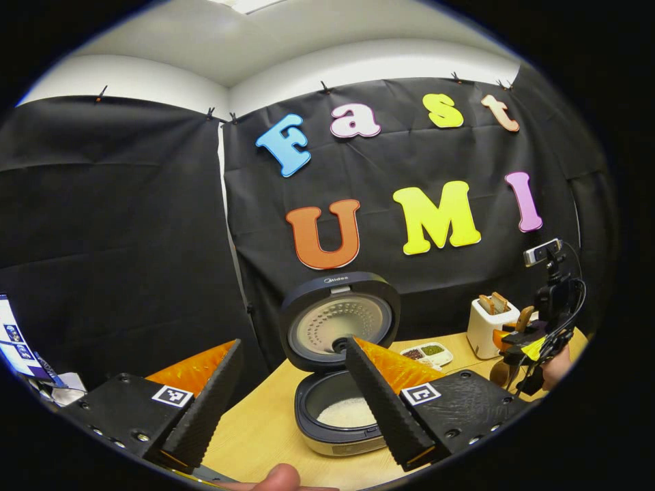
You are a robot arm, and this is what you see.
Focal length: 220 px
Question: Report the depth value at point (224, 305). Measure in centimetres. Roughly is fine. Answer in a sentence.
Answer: In camera coordinates, point (224, 305) has a depth of 86 centimetres.

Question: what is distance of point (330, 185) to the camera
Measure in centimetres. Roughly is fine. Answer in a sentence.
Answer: The range from the camera to point (330, 185) is 89 centimetres.

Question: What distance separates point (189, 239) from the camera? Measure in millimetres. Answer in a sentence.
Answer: The depth of point (189, 239) is 762 millimetres.

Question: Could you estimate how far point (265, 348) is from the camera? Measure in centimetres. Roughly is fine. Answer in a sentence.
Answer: The range from the camera to point (265, 348) is 99 centimetres.

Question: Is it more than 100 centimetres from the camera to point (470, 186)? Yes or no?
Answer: no

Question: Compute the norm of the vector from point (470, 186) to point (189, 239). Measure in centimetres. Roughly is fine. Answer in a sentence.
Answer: As the crow flies, point (470, 186) to point (189, 239) is 118 centimetres.

